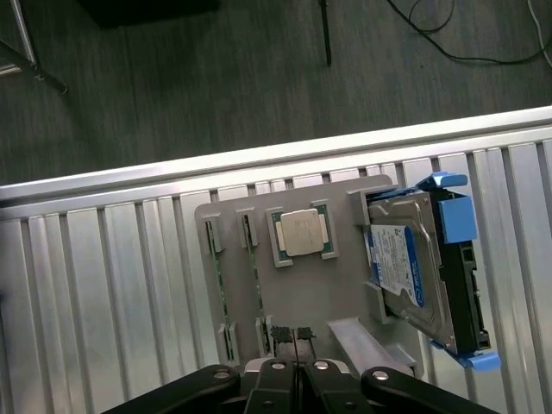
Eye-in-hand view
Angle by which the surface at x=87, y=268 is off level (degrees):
0°
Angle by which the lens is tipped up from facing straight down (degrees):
3°
